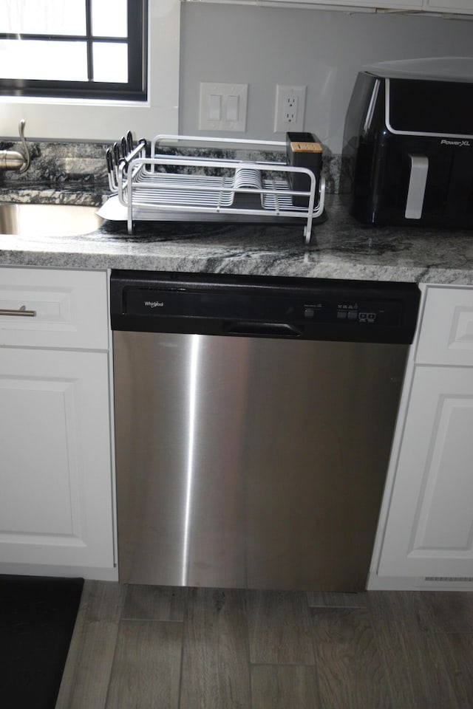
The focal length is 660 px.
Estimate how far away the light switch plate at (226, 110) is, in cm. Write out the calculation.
Opposite edges: (221, 83), (221, 132)
Actual size ≈ 13.3 cm
Size in pixels = 132 - 83 = 49 px
Depth = focal length × actual size / size in pixels = 660 × 13.3 / 49 = 179.1 cm
